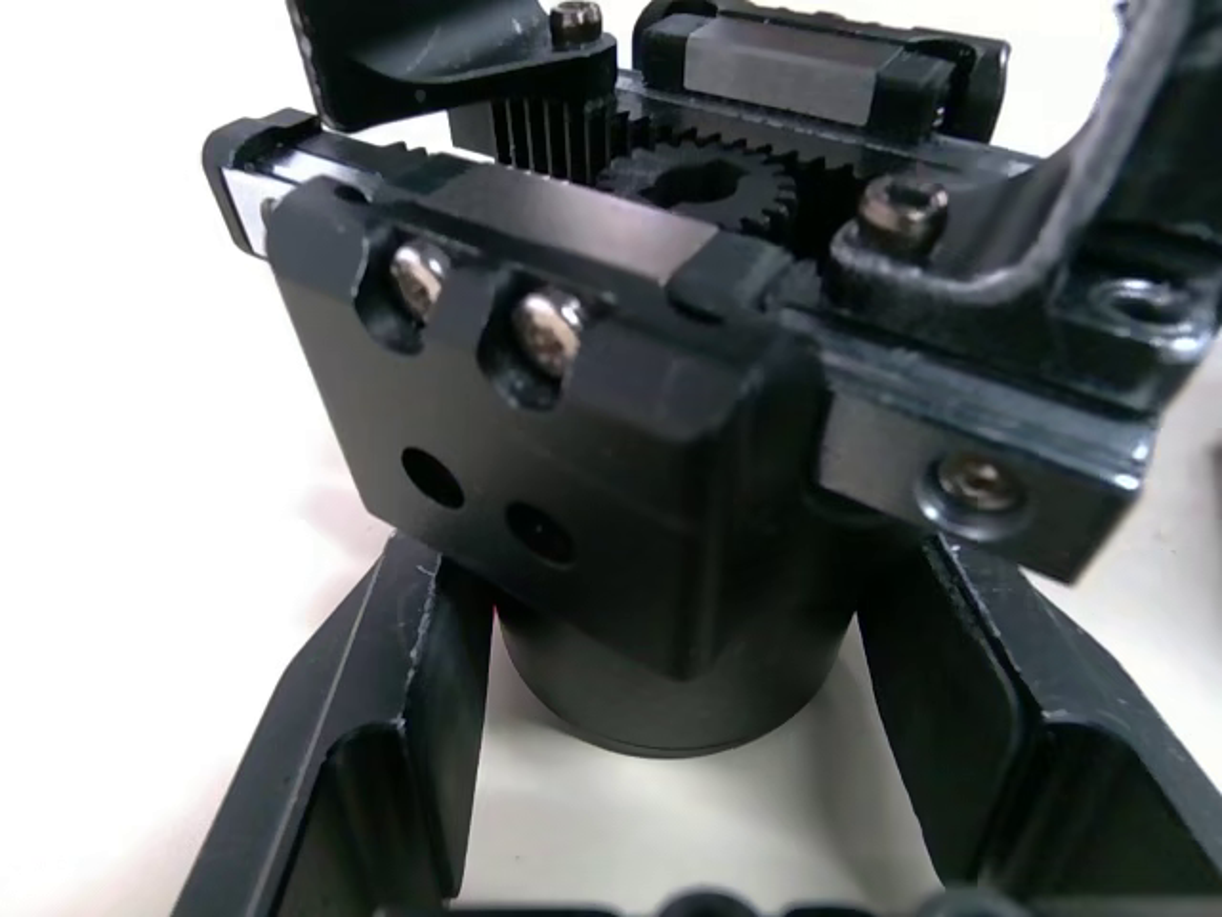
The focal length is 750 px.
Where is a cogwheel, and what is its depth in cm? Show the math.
Location: (736, 190)
Edge pixels: (623, 156), (794, 205)
Size in the image = √((794 - 623)² + (205 - 156)²) = 178 px
Real size ≈ 1.6 cm
Depth = focal length · real size / size in the image = 750 · 1.6 / 178 = 6.7 cm
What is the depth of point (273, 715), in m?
0.060
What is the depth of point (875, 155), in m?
0.063
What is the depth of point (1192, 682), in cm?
9.5
